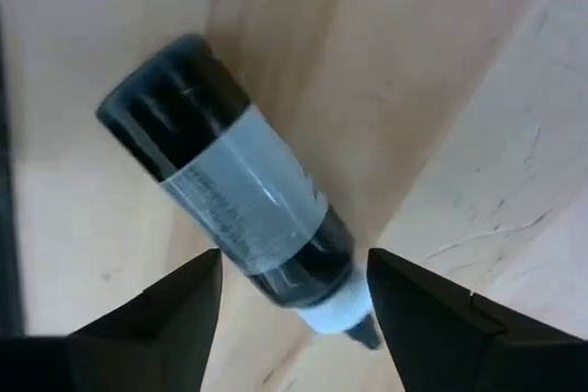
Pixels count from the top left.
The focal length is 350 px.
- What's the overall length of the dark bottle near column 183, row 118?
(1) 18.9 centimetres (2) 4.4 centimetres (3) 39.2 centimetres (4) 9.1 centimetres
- 4
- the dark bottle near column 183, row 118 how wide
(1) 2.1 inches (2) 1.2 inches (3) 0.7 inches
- 2
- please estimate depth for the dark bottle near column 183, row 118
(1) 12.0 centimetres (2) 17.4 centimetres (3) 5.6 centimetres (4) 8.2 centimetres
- 4
